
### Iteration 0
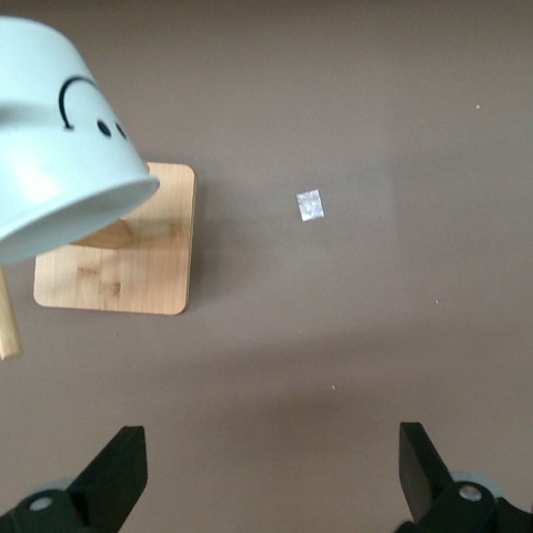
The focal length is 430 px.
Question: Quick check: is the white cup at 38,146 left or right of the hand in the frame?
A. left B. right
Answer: A. left

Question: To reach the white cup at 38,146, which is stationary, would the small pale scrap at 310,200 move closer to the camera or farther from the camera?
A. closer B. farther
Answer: A. closer

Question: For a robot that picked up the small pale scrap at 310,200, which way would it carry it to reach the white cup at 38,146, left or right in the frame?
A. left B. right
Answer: A. left

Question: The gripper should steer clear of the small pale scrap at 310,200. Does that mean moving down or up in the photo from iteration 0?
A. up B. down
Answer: B. down


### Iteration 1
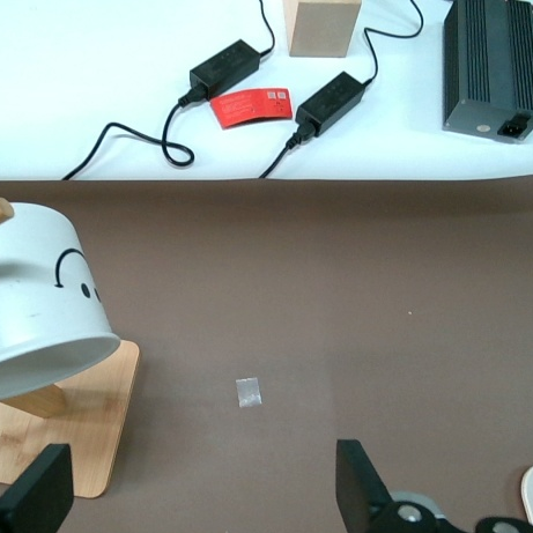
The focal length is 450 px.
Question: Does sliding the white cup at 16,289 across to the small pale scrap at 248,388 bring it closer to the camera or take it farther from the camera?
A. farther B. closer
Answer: A. farther

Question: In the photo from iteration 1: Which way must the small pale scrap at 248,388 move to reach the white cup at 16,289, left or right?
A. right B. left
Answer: B. left

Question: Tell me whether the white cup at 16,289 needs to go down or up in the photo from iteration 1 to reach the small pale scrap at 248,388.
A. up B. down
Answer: B. down

